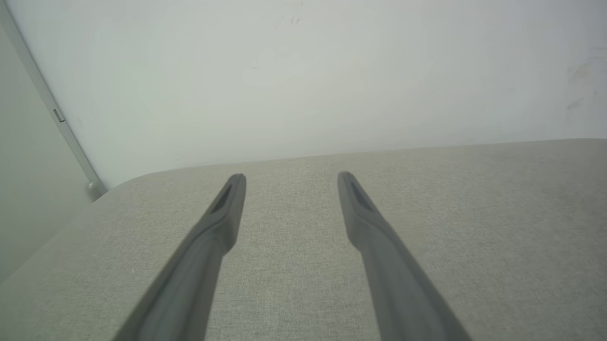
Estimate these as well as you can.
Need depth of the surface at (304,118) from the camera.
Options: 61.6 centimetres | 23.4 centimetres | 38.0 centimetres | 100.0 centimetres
61.6 centimetres

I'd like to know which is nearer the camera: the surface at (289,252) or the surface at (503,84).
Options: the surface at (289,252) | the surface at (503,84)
the surface at (289,252)

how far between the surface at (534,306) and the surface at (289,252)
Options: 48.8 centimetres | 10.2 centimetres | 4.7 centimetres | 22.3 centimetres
22.3 centimetres

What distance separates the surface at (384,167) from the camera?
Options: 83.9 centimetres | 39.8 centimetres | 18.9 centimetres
39.8 centimetres

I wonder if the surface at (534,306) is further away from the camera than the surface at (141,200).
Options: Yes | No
No

